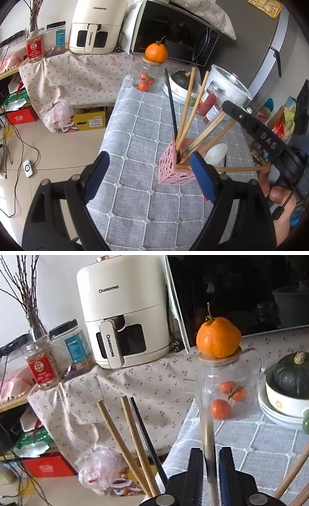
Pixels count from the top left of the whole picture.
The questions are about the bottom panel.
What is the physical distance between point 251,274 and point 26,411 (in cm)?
91.9

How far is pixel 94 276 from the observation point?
1.735ft

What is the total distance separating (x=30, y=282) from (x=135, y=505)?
34.75 inches

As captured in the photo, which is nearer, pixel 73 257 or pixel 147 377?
pixel 147 377

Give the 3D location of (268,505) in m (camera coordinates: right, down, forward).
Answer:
(0.038, 0.044, 0.066)

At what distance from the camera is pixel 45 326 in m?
0.88

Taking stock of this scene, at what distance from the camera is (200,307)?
471 millimetres

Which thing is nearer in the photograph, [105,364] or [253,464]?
[253,464]

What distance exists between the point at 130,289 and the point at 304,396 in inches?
17.51

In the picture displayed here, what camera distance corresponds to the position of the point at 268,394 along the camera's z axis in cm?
37.2

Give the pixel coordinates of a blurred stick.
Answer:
(208, 443)

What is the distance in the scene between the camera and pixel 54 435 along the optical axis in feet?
2.38

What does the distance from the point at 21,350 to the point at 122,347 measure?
0.62 metres

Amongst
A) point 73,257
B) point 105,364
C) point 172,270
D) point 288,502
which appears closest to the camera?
point 288,502

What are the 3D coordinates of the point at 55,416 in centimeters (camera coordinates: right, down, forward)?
(-32.0, 10.7, 69.0)

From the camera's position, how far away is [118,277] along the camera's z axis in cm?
52.0

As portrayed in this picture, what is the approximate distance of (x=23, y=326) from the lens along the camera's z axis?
0.90 meters

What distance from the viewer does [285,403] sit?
1.073ft
